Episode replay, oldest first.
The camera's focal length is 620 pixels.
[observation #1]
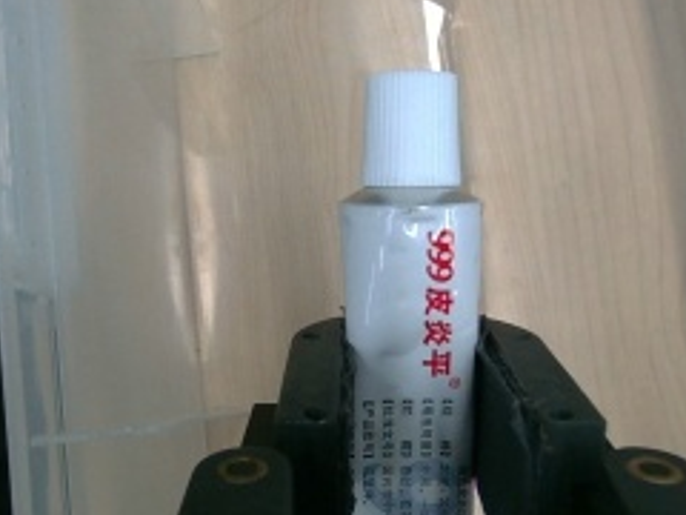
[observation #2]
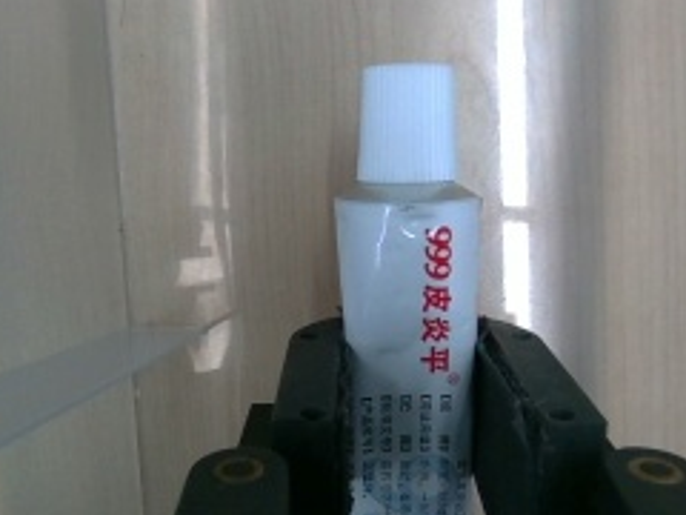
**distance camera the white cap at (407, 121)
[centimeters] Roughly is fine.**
Approximately 8 cm.

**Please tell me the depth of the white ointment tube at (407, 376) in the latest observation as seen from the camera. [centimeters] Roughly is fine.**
Approximately 9 cm.

